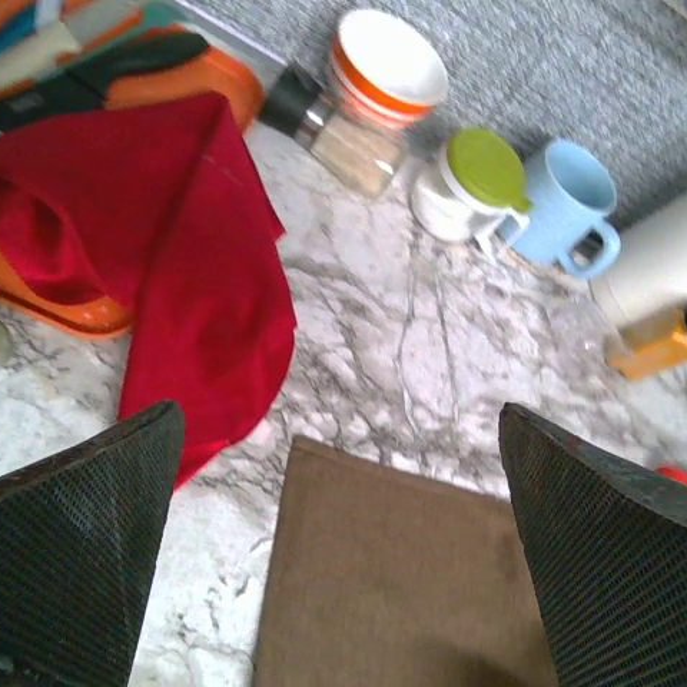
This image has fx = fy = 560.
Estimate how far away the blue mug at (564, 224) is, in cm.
56.5
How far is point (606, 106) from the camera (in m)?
0.576
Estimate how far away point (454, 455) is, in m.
0.475
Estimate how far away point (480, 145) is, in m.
0.512
